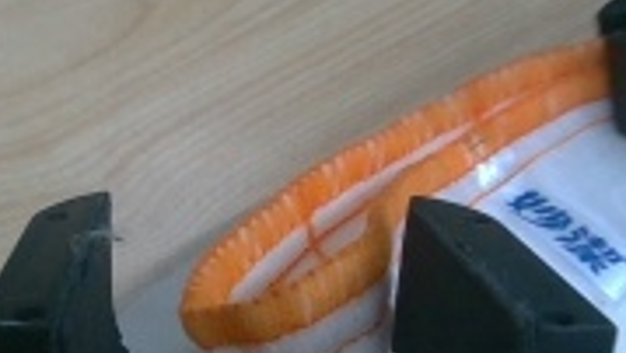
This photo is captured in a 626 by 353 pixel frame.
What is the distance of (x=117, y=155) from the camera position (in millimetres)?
176

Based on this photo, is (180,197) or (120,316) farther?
(180,197)

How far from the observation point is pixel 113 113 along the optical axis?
0.184 m

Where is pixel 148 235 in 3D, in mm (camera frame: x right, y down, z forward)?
(-37, 13, 166)

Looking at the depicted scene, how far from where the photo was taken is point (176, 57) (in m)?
0.201

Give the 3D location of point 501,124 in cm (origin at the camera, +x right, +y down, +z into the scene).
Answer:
(3.5, -1.0, 15.5)

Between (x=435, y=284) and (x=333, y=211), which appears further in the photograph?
(x=333, y=211)

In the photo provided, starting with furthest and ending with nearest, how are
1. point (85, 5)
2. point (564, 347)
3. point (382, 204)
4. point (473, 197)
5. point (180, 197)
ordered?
point (85, 5) → point (180, 197) → point (473, 197) → point (382, 204) → point (564, 347)

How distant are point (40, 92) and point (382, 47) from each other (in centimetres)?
9.9

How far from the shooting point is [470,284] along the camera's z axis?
3.37 inches

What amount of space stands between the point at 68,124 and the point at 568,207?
4.36 inches

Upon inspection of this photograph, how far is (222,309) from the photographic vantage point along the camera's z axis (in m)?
0.108

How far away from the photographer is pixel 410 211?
100mm

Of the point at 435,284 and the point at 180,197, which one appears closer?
the point at 435,284

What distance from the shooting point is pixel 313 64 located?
215mm

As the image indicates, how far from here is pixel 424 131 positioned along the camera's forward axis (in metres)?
0.145

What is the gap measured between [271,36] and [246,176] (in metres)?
0.051

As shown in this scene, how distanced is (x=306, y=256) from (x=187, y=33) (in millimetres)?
116

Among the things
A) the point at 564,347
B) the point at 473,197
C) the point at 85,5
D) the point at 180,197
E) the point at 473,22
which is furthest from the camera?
the point at 473,22

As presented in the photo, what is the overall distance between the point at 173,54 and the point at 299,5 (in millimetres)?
45

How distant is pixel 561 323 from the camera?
77 millimetres

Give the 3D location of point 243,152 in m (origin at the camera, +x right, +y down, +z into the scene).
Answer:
(-0.018, -0.006, 0.189)

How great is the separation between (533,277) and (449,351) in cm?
1.3
